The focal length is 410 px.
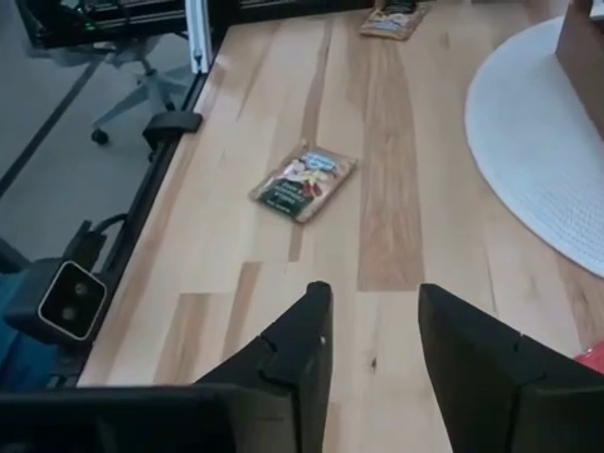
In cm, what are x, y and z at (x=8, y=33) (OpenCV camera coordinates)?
(-201.3, -133.0, 297.6)

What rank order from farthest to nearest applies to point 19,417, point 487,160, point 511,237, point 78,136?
point 78,136, point 487,160, point 511,237, point 19,417

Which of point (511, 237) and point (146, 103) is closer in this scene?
point (511, 237)

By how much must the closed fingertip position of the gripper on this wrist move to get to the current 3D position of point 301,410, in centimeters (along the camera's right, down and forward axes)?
(-2.0, 0.9, -4.5)

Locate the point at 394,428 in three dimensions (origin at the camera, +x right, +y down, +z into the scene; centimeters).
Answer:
(5.1, 11.2, 22.0)

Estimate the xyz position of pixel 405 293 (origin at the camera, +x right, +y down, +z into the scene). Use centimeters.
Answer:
(6.9, 4.5, 26.7)

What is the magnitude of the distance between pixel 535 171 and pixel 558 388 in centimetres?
29.4

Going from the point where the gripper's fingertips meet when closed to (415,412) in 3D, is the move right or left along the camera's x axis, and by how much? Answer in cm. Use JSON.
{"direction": "right", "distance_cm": 4.4}

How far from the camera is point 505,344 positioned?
68 mm

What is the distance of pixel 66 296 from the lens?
0.277 m

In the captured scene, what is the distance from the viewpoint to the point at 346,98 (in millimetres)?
406

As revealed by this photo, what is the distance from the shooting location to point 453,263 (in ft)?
0.891

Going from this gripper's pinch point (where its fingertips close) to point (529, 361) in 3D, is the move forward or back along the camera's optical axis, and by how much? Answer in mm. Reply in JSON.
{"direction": "back", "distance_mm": 46}

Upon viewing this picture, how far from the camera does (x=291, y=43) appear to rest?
49.5cm

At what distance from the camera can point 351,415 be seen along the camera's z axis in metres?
0.230

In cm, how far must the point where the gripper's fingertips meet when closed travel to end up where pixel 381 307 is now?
16.4

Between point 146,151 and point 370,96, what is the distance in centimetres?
160.9

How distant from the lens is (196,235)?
1.109ft

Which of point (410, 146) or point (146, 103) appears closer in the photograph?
point (410, 146)

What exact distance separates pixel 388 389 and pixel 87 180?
73.09 inches

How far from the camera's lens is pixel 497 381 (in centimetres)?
6.2

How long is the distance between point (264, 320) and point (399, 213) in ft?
0.416

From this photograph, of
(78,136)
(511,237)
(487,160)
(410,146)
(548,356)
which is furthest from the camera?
(78,136)

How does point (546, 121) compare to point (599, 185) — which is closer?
point (599, 185)

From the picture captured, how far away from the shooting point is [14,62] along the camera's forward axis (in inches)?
104.76

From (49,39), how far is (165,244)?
0.455 meters

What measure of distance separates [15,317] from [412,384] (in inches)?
9.53
